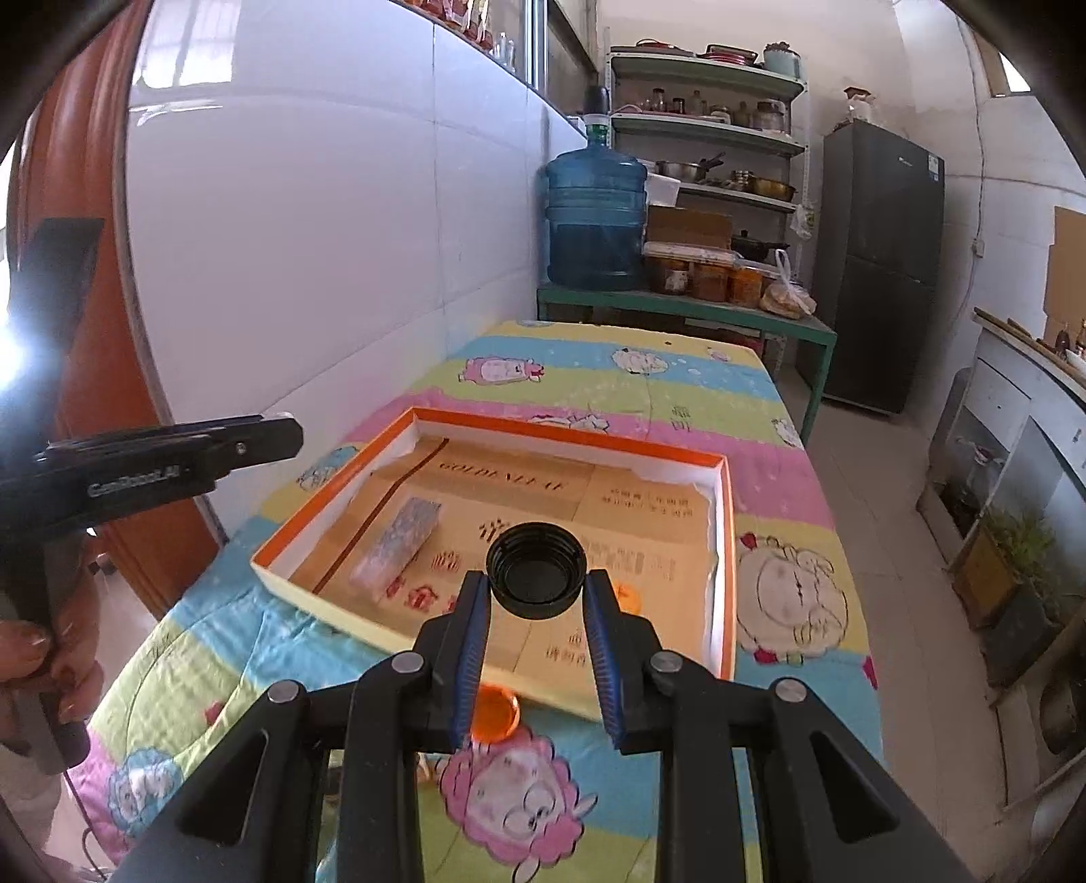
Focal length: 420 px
[request] How wide does the hand have to open to take the black bottle cap?
A. 3.0 centimetres B. 1.7 centimetres
[reply] A
[request] Give the depth of the black bottle cap relative to the camera.
A. 13.0 centimetres B. 7.5 centimetres
[reply] A
[request] whats closer to the camera the striped cartoon cloth or the orange disc
A. the orange disc B. the striped cartoon cloth
[reply] A
[request] Based on this photo, what's the distance between the striped cartoon cloth at [611, 382] and the black bottle cap at [537, 566]?
A. 21.8 centimetres B. 10.9 centimetres C. 43.5 centimetres D. 86.8 centimetres
[reply] C
